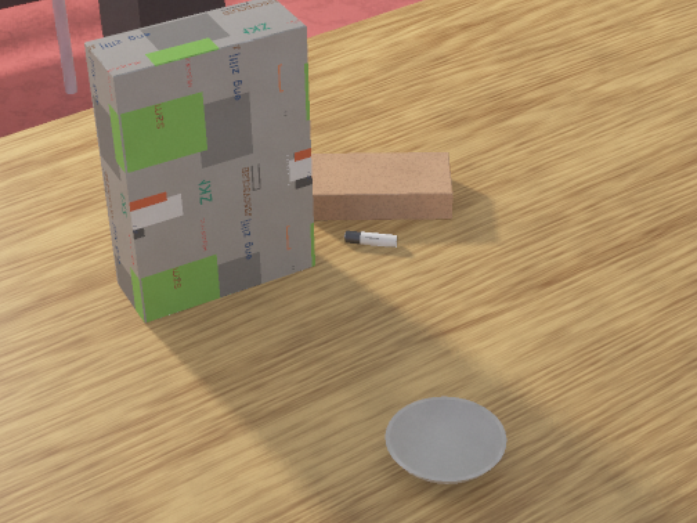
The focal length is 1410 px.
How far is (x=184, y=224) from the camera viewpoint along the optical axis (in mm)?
1081

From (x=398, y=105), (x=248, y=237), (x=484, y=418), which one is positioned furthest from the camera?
(x=398, y=105)

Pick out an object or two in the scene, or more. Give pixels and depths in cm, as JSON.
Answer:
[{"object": "bowl", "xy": [445, 439], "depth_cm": 100.0}, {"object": "box", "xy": [382, 186], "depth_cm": 121.6}]

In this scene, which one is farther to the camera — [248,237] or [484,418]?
[248,237]

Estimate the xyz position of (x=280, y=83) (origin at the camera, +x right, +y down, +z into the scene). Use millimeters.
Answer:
(-51, -133, 1054)

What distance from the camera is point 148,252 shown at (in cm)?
107.8

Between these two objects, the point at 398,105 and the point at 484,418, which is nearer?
the point at 484,418

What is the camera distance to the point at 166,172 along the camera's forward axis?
3.434 feet

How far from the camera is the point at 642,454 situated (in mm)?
991

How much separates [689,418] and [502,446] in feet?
0.484

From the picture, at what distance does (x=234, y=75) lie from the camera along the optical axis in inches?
40.56

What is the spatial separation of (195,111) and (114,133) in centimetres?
6.1

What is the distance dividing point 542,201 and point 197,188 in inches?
13.16

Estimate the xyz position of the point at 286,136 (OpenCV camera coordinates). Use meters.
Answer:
(-0.047, -0.096, 1.084)

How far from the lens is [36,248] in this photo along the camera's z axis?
119.7 cm

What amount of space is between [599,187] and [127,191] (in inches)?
17.48

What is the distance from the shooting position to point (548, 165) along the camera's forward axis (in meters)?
1.289

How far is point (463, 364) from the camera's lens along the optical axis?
1.070 metres
